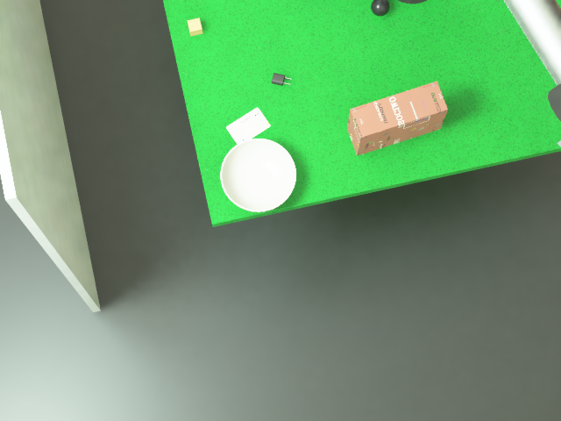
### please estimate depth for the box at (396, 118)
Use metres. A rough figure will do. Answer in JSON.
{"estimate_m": 2.9}

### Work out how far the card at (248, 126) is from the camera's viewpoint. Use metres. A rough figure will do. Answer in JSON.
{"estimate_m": 3.1}

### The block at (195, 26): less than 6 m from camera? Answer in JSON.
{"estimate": true}

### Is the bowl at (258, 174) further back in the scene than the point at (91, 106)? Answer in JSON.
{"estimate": false}

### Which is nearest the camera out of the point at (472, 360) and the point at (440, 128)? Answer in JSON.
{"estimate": "point at (440, 128)"}

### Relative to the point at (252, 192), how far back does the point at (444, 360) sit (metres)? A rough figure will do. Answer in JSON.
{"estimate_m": 0.6}

